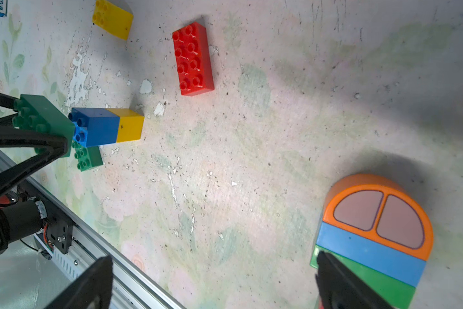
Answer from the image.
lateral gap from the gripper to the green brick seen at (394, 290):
12.8 cm to the right
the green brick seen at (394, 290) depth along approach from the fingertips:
3.0 cm
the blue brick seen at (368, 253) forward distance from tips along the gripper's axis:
4.5 cm
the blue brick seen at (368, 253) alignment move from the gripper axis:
11.4 cm to the right; 5.0 cm down
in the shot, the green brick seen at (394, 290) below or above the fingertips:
below
